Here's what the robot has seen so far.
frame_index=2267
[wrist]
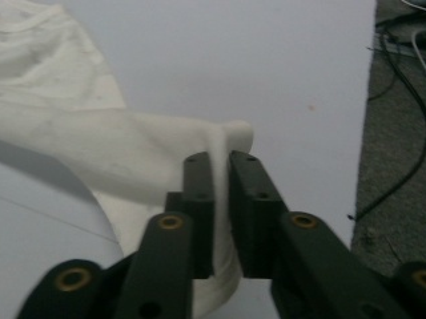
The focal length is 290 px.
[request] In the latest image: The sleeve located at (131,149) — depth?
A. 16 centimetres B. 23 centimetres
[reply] A
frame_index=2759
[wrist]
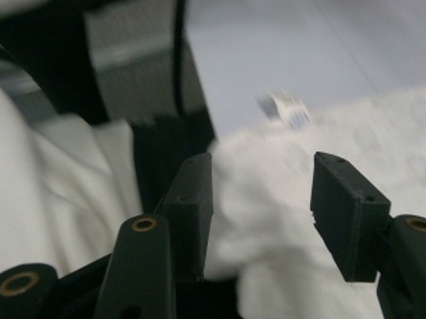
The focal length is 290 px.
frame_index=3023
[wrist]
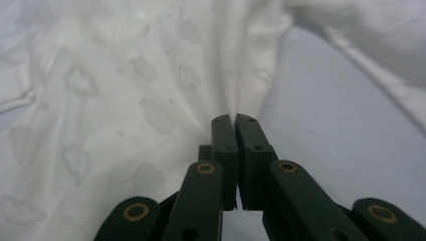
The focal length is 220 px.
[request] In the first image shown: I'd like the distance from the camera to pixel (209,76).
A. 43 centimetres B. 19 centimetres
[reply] B
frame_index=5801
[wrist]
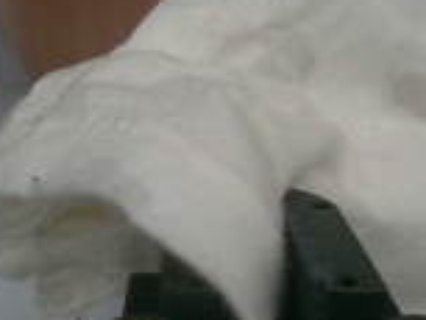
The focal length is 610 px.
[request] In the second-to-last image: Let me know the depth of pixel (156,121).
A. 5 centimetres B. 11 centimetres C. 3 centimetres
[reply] B
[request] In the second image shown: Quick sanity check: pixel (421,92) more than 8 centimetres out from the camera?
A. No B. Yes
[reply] B
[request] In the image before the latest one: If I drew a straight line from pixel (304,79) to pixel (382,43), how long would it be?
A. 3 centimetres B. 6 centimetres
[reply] B
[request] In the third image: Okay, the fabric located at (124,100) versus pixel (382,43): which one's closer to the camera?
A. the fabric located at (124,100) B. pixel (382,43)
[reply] A
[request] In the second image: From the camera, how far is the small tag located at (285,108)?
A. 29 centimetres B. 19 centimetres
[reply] B
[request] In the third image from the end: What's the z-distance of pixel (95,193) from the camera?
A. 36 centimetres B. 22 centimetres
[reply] B
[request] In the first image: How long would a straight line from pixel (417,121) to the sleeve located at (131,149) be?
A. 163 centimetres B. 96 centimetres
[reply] B
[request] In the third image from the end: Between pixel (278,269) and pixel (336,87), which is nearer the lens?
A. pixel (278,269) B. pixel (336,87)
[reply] A
